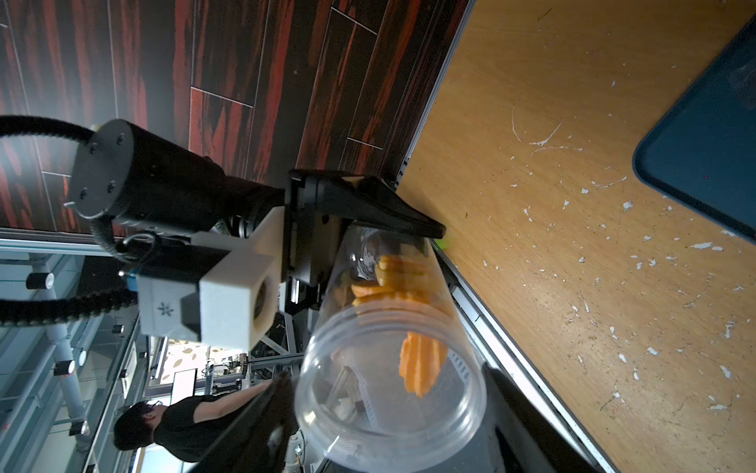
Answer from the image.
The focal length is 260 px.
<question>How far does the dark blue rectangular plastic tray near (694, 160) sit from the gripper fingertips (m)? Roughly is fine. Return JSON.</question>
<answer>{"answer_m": 0.39}</answer>
